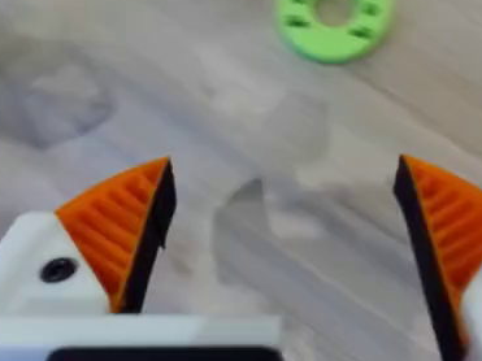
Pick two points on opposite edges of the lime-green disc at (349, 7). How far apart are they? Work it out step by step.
Real size ~ 8.9 cm
Edge pixels: (277, 7), (391, 7)
Apparent size = 391 - 277 = 114 px
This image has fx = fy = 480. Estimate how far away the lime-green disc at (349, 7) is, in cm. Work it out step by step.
Distance = focal length * real size / apparent size = 480 * 8.9 / 114 = 37.5 cm
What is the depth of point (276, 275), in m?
0.378
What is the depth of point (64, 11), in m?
0.392
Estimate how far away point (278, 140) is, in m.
0.382
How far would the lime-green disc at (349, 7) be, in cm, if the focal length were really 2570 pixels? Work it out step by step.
Distance = focal length * real size / apparent size = 2570 * 8.9 / 114 = 200.6 cm
